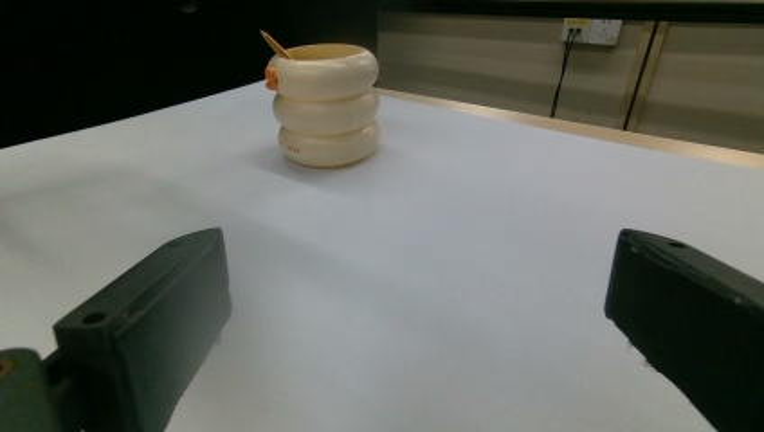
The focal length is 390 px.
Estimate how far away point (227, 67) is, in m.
0.961
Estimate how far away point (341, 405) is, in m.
0.173
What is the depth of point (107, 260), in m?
0.268
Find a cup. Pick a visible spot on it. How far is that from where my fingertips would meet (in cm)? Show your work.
Where the fingertips would meet: pixel (412, 237), depth: about 11.2 cm
Cup: pixel (321, 81), depth: about 32.7 cm
Ahead = object depth - fingertip depth = 32.7 - 11.2 = 21.5 cm
Right of the fingertips: about -5.9 cm
Down from the fingertips: about -11.8 cm
Total distance = sqrt(ahead^2 + right^2 + down^2) = sqrt(21.5^2 + (-5.9)^2 + (-11.8)^2) = 25.2 cm
